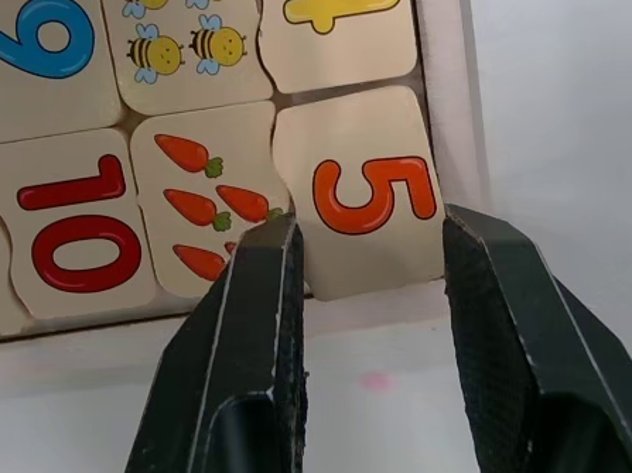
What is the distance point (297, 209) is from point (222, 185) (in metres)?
0.015

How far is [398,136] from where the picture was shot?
3.92 inches

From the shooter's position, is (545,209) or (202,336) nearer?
(202,336)

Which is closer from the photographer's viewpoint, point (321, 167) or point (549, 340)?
point (549, 340)

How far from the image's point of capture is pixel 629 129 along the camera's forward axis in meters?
0.105

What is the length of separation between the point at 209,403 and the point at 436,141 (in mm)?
66

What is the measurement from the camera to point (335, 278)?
4.16 inches

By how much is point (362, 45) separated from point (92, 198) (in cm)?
5.9

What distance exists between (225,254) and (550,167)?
2.61 inches

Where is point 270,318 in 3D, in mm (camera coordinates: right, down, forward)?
(-6, 10, 70)

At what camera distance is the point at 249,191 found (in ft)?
0.343

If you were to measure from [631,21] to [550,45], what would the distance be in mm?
16

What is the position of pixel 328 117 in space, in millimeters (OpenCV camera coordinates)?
(2, -22, 99)

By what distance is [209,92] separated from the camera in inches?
3.91

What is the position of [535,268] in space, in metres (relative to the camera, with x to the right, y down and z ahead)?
(0.029, 0.004, 0.074)

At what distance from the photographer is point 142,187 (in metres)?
0.104

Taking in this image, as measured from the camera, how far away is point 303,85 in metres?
0.099

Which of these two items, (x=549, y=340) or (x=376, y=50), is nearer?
(x=549, y=340)

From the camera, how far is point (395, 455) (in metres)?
0.126

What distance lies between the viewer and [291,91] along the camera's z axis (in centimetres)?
9.9

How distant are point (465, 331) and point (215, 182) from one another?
0.052m
